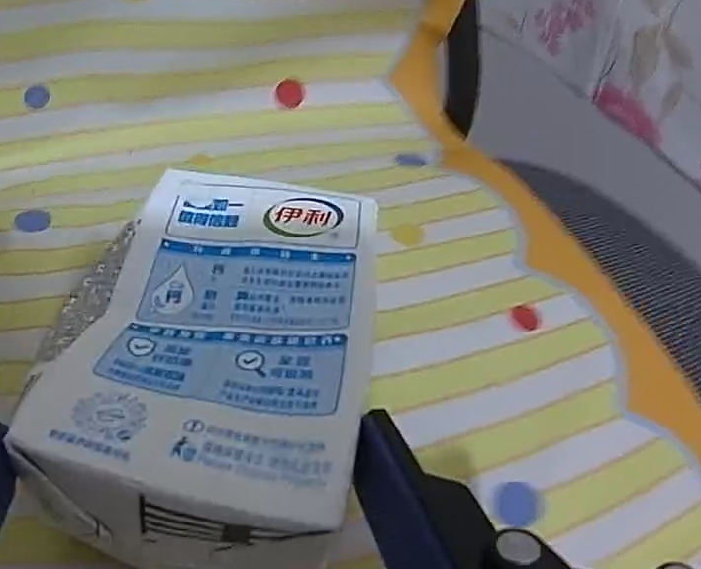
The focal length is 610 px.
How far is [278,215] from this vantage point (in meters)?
0.160

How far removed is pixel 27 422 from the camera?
0.102 m

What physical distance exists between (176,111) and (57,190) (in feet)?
0.227

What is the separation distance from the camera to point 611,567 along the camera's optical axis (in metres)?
0.150

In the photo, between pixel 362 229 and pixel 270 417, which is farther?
pixel 362 229

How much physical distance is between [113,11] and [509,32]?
0.439 m

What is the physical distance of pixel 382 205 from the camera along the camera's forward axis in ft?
0.835

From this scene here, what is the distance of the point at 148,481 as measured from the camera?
0.097 meters

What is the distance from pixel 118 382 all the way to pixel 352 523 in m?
0.073

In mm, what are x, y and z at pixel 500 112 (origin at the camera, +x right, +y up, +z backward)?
(159, 170, -594)

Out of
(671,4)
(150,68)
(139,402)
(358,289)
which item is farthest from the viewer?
(671,4)

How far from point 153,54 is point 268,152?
2.66 inches

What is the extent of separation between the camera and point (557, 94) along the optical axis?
1.739ft

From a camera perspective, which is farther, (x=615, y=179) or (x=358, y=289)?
(x=615, y=179)

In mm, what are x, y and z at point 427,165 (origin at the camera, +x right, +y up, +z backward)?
(38, 55, -284)

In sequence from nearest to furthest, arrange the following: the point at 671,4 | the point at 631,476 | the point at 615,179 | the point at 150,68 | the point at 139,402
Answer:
the point at 139,402 → the point at 631,476 → the point at 150,68 → the point at 671,4 → the point at 615,179

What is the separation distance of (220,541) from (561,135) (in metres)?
0.526

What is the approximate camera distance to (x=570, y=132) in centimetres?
53.1

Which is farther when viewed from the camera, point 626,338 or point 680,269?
point 680,269

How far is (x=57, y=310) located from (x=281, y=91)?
161mm

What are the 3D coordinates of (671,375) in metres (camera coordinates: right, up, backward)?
(0.121, -0.032, -0.202)

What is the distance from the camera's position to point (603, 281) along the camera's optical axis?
23.4 centimetres

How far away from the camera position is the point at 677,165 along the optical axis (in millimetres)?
448
